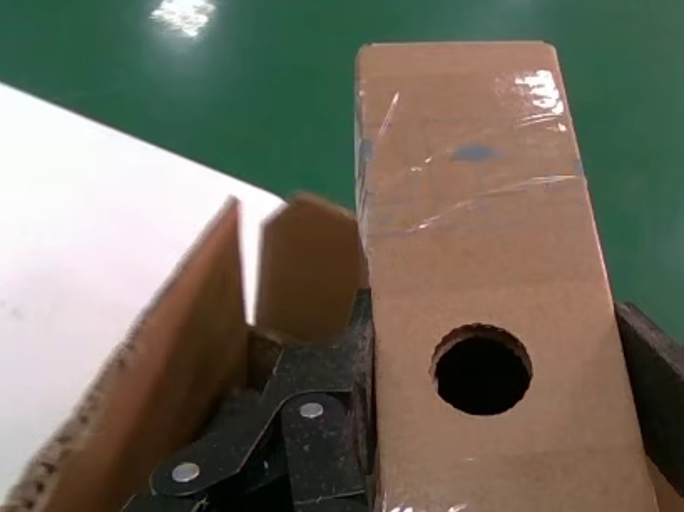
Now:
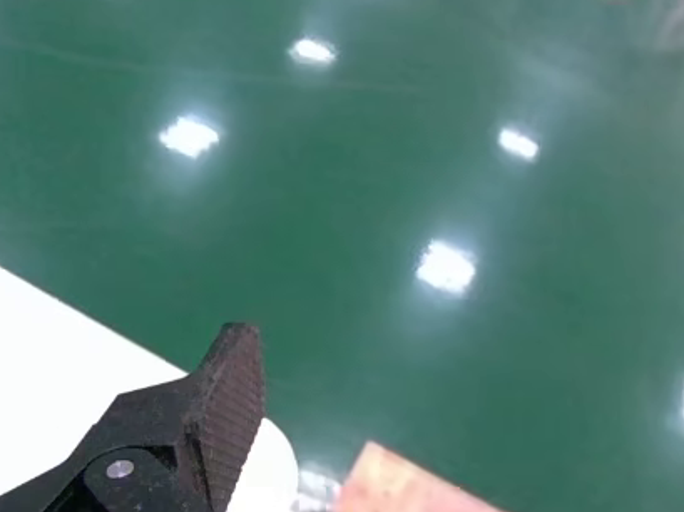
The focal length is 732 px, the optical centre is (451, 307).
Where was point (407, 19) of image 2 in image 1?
out of view
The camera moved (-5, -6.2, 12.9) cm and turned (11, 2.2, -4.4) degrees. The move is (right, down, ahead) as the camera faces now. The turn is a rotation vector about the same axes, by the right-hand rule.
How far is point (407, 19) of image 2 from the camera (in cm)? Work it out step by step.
In image 1: out of view, so can't triangulate
Estimated depth ≈ 84.2 cm
